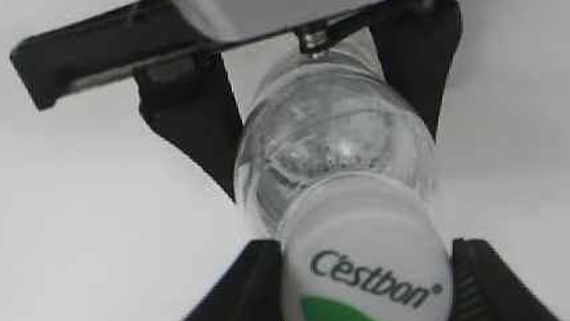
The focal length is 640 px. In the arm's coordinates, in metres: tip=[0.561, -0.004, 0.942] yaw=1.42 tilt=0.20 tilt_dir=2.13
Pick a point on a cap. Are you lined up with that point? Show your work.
Cap: pixel (366, 291)
Spot straight below the gripper: (368, 290)
Error right in the image: about -0.002 m
Error up in the image: about 0.005 m
Image right, in the arm's axes = (cos(yaw), sin(yaw)) = (cos(1.42), sin(1.42)) = (0.150, 0.989)
Image up, in the arm's axes = (-sin(yaw), cos(yaw)) = (-0.989, 0.150)
Move = error right * image right + error up * image up = -0.002 * (0.150, 0.989) + 0.005 * (-0.989, 0.150) = (-0.005, -0.001) m
New position = tip + move = (0.561, -0.004) + (-0.005, -0.001) = (0.556, -0.005) m
Distance to move = sqrt((-0.005)^2 + (-0.001)^2) = 0.005 m
Lined up (within 0.02 m)? 0.005 < 0.02, so yes
